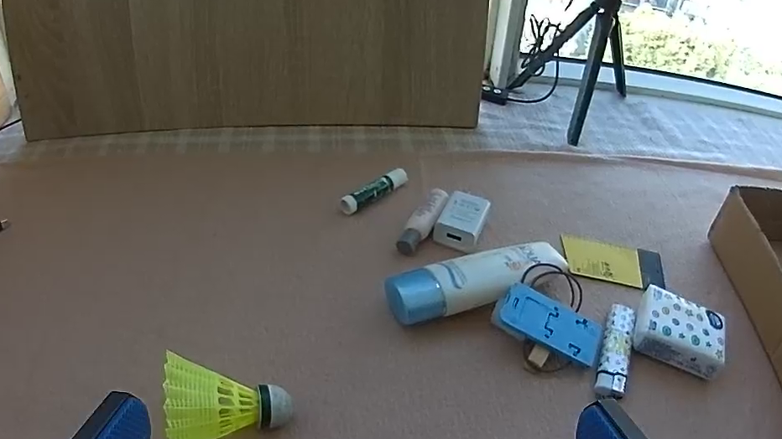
Toward the yellow shuttlecock, the sunscreen tube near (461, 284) must move in the image in this vertical direction: down.
Moving the sunscreen tube over to the yellow shuttlecock requires a horizontal shift in the frame to the left.
